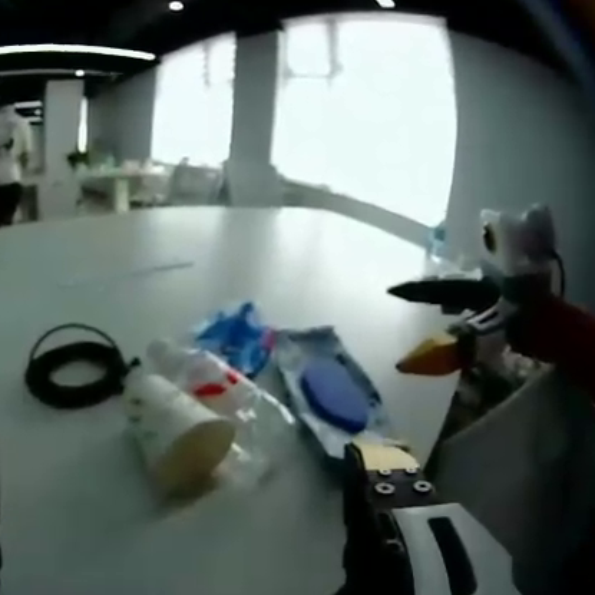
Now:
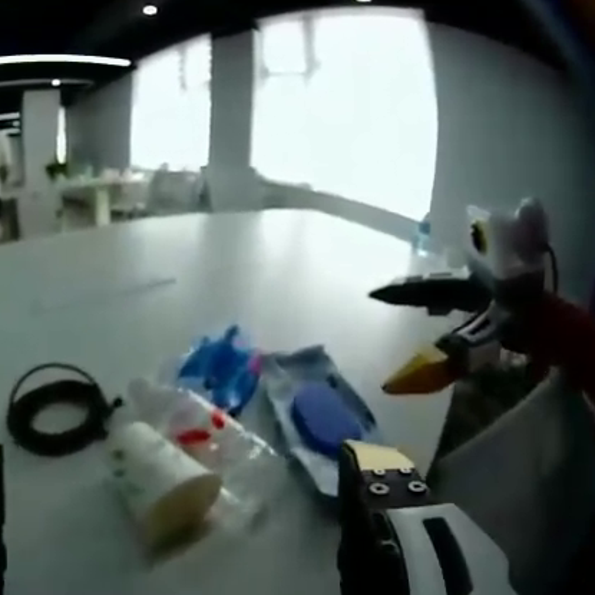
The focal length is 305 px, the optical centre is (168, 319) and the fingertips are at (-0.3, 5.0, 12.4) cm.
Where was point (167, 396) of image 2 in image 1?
[184, 356]
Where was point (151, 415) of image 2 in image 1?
[168, 371]
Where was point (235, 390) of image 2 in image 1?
[249, 360]
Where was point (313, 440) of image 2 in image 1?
[321, 411]
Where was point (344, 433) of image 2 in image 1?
[351, 407]
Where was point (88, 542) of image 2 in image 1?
[102, 489]
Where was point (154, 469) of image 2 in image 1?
[169, 414]
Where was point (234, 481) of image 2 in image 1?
[245, 440]
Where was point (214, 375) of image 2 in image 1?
[230, 344]
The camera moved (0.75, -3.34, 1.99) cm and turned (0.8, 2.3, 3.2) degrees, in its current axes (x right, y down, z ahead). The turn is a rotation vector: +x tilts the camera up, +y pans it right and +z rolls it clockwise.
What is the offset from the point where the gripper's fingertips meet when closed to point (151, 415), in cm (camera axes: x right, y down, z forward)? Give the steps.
Same point in image 1: (168, 371)
Lens distortion: small
Without the rotation = (168, 371) rotated by (-0.8, -2.3, -3.2) degrees = (159, 376)
Parallax in y = 376 - 415 = -39 px
Pixels from centre = 376 - 319 = 57 px
Depth = (focal length * move down - pixels from centre * move ahead) / parallax = (305 * (-3.34) - 57 * 1.99) / (-39) = (-1018.7 - 113.43) / (-39) = -1132.13 / (-39) = 29.0 cm
Right of the camera ≈ -1.7 cm
Down from the camera ≈ 9.4 cm
Offset = (right, down, depth) - fingertips = (-1.7, 9.4, 29.0) - (-0.3, 5.0, 12.4) = (-1.4, 4.4, 16.6) cm
Between the fingers? no
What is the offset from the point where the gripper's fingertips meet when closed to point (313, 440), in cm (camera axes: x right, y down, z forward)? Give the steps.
Same point in image 1: (321, 411)
Lens distortion: too large to triangulate
Depth ≈ 26.5 cm
Right of the camera ≈ 14.5 cm
Down from the camera ≈ 12.2 cm
Offset = (right, down, depth) - fingertips = (14.5, 12.2, 26.5) - (-0.3, 5.0, 12.4) = (14.8, 7.2, 14.1) cm
Between the fingers? no
